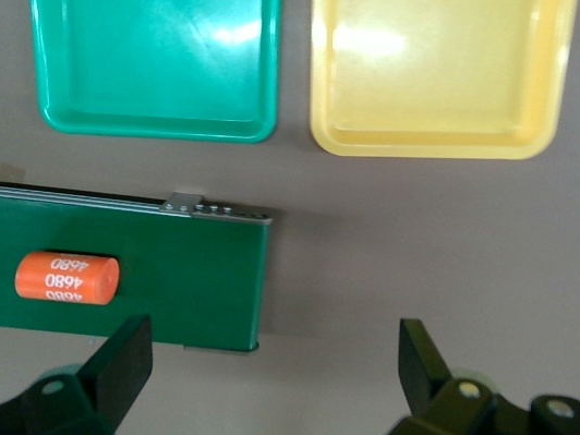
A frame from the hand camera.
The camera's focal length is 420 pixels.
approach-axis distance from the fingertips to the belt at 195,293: 0.277 m.
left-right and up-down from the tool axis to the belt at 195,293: Left 0.105 m, down 0.100 m.
